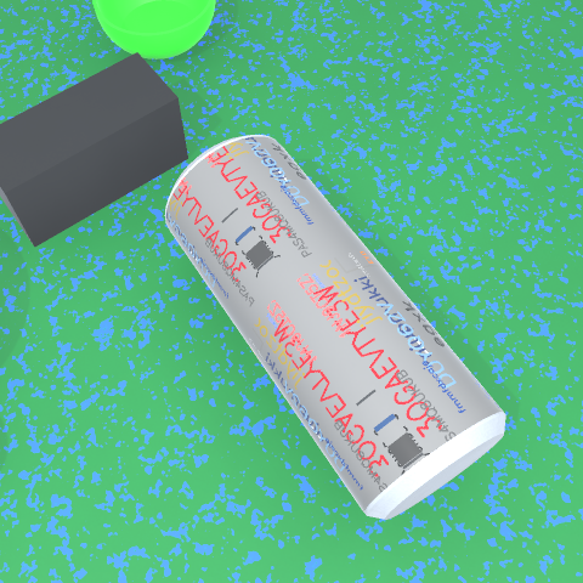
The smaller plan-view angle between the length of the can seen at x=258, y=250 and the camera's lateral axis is 56 deg.
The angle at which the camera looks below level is 62 deg.
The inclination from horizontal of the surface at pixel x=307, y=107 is 0 deg.
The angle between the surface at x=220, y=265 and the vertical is 31 deg.
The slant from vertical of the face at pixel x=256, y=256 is 61 deg.
